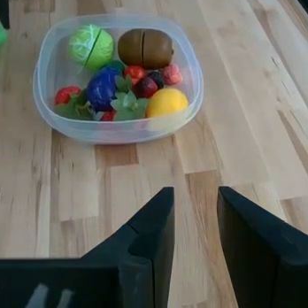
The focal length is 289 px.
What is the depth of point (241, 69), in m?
0.394
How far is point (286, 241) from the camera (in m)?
0.064
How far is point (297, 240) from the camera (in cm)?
6.5
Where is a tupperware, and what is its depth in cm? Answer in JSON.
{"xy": [116, 132], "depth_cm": 26.1}
